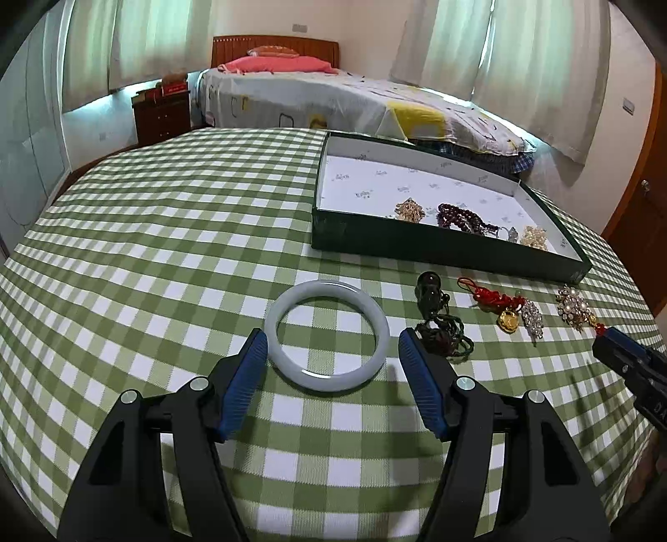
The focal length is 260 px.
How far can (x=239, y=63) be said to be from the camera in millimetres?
1402

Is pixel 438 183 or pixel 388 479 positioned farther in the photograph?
pixel 438 183

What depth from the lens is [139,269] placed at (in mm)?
153

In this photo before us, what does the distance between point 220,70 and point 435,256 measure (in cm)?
221.2

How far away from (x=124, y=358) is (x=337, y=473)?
131 mm

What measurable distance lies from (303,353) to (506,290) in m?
0.178

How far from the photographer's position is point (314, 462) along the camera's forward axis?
0.300 feet

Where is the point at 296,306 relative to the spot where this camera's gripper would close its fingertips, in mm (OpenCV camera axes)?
(-22, -12, 23)

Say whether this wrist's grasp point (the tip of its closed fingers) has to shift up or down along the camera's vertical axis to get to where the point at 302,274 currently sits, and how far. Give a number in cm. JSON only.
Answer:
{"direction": "up", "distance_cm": 3.1}

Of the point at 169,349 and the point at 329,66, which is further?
the point at 329,66

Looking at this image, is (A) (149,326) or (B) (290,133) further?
(B) (290,133)

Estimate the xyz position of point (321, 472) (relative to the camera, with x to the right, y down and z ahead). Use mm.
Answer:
(-5, 91, 88)

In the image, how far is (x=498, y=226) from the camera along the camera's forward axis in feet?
0.867

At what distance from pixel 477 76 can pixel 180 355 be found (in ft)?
6.929

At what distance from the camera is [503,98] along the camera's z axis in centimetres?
112.2

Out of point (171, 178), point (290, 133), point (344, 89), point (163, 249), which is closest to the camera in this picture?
point (163, 249)

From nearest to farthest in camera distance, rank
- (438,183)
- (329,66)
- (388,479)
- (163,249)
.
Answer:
1. (388,479)
2. (163,249)
3. (438,183)
4. (329,66)

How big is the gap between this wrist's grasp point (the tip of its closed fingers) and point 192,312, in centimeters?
8.6

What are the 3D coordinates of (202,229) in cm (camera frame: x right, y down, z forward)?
(-10.9, -3.3, 19.3)

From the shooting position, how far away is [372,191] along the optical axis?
26.9cm

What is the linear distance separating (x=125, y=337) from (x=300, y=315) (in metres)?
0.114

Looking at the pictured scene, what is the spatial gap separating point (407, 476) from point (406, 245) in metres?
0.151

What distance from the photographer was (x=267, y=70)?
4.687 feet

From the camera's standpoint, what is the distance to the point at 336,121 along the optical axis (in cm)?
57.5

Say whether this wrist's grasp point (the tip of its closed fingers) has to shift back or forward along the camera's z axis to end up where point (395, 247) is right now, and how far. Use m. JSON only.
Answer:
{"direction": "forward", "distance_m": 0.055}

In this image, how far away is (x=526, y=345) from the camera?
14.8 cm

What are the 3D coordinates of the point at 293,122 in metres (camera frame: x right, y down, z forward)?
(-0.128, -0.465, 0.713)
